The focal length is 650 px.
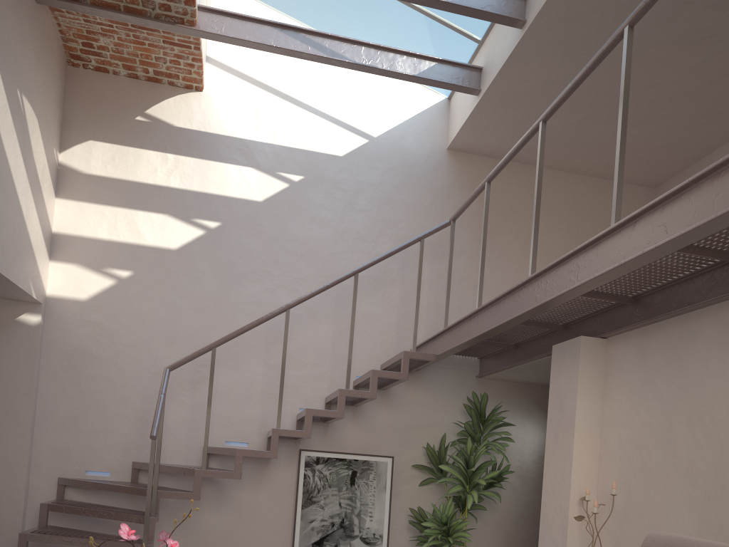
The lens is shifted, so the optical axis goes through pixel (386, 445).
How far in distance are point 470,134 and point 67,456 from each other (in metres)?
4.70

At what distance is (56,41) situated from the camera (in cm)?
533

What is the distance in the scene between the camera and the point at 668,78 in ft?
16.5

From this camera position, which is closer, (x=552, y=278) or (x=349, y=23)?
(x=552, y=278)

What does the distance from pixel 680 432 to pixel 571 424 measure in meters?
0.86

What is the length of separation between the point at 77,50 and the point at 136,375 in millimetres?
2798

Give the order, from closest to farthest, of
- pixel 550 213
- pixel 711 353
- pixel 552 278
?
pixel 711 353, pixel 552 278, pixel 550 213

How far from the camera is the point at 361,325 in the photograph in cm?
621

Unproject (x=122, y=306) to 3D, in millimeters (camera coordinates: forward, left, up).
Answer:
(5742, 2352, 1240)

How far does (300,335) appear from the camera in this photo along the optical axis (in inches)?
239

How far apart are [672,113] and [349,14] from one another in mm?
2965

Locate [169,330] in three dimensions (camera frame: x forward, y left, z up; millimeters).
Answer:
(5826, 1955, 1046)

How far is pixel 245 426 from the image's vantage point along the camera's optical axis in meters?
5.96

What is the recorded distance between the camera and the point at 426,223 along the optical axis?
20.9ft

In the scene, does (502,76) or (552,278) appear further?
(502,76)

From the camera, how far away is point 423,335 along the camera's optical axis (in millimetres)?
6342

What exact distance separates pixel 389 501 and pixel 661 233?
3.96 m

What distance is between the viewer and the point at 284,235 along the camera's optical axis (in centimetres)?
606

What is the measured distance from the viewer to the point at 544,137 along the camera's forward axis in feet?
12.4

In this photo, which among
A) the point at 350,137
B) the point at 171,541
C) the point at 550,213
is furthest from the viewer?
the point at 550,213

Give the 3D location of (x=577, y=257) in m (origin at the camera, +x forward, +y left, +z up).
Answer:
(3.21, -0.95, 0.94)

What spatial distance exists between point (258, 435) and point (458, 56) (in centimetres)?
387

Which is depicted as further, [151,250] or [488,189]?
[151,250]
